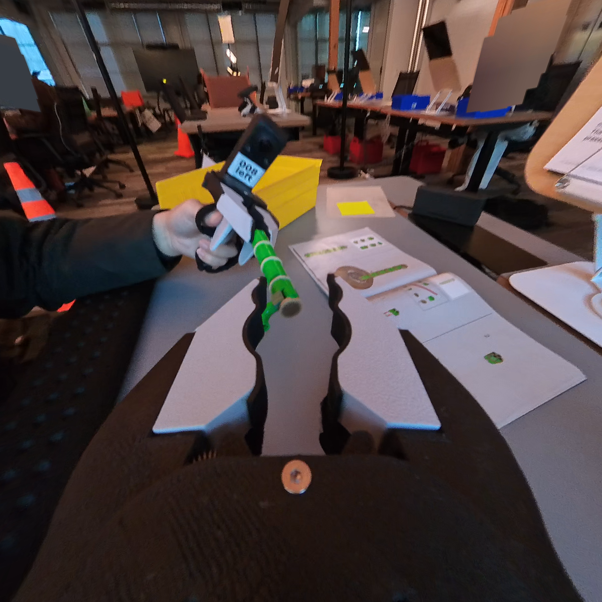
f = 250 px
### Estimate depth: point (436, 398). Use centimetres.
7 centimeters

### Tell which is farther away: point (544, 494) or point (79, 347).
point (79, 347)

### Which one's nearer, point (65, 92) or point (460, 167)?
point (65, 92)

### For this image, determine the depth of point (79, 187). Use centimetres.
295 centimeters

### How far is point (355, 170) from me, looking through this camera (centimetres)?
322 centimeters

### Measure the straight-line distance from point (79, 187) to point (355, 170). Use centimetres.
330 centimeters

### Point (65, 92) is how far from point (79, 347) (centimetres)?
343 centimeters

